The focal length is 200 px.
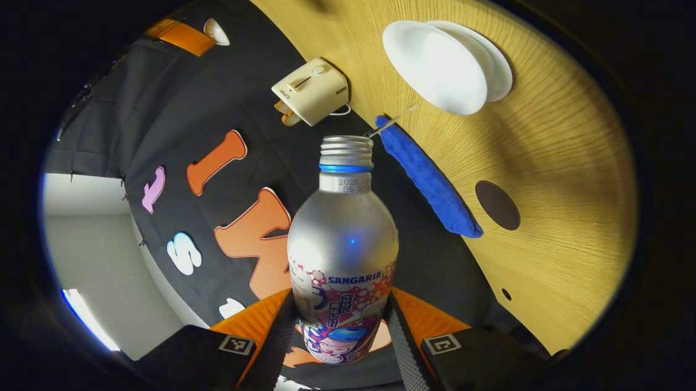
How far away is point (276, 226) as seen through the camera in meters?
0.55

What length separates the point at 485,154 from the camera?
19.3 cm

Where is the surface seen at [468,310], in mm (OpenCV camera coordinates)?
(414, 426, 466)

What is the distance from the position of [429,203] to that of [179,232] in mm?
954

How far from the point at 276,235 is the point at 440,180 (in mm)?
463

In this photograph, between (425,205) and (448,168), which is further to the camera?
(425,205)

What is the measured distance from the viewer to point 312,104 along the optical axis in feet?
1.36

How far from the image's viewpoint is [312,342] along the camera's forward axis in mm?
104

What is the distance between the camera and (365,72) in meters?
0.29

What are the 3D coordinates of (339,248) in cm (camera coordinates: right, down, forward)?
(-0.4, 2.7, 8.5)

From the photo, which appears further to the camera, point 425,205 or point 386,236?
point 425,205

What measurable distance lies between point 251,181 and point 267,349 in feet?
2.00

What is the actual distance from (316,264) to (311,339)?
8.2 centimetres

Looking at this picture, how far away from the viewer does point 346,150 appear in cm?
9.2

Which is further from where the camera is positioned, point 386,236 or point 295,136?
point 295,136

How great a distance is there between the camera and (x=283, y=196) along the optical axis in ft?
1.91

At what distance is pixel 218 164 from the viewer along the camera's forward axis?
1.903ft

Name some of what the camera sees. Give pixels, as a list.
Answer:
- teacup [436,65]
- silver water bottle [343,248]
